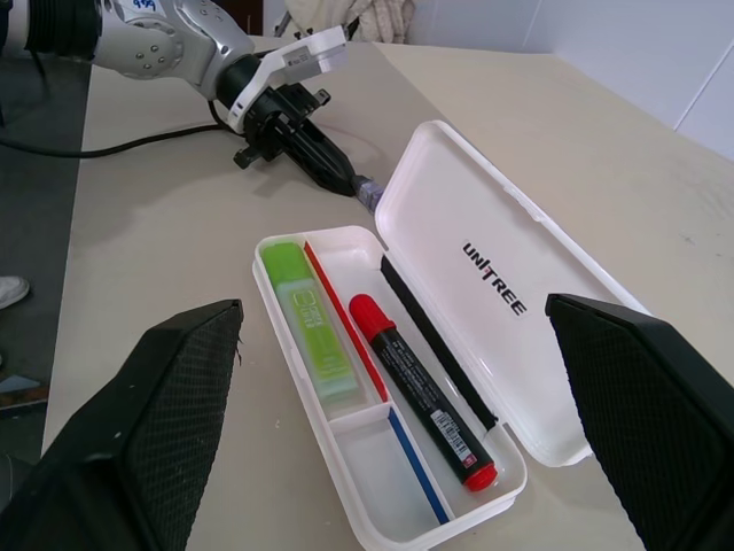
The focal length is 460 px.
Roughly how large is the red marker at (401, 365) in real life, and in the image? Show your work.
Actual size ~ 12.6 cm
Opposite edges: (353, 299), (488, 486)
Apparent size = sqrt((488 - 353)**2 + (486 - 299)**2) = 231 px
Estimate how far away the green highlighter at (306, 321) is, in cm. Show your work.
Actual size ~ 2.2 cm
Opposite edges: (291, 328), (325, 313)
Apparent size = sqrt((325 - 291)**2 + (328 - 313)**2) = 37 px
Distance from the camera = focal length * actual size / apparent size = 460 * 2.2 / 37 = 27.4 cm
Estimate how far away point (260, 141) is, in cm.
38.0
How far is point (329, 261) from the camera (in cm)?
32.7
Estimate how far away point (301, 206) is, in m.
0.379
